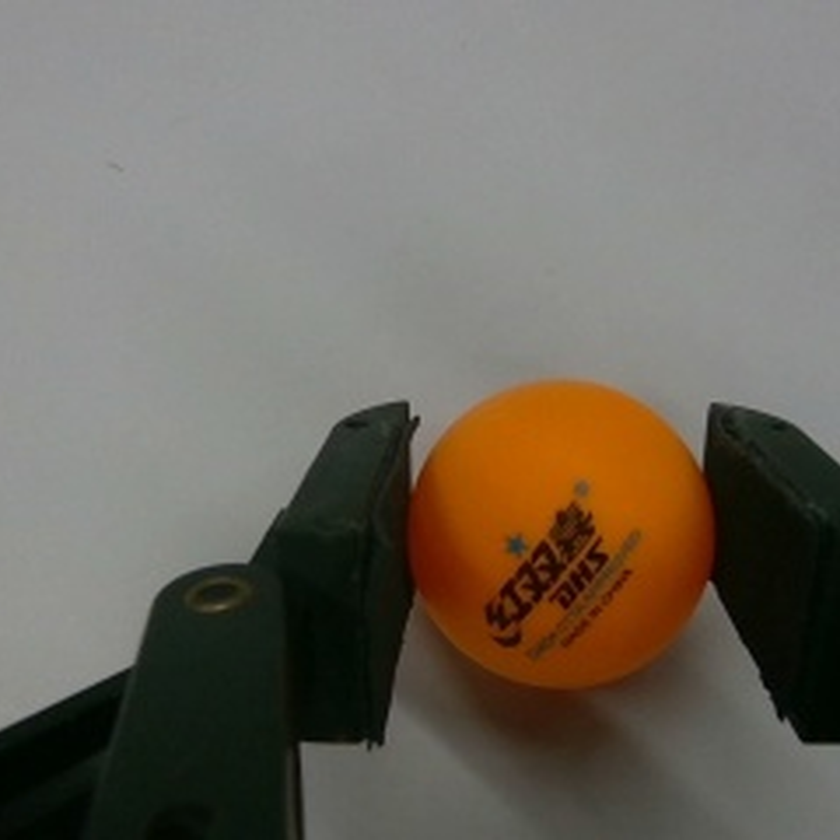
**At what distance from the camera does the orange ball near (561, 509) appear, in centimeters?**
7.0 centimeters

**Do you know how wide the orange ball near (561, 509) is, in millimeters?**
32 millimeters

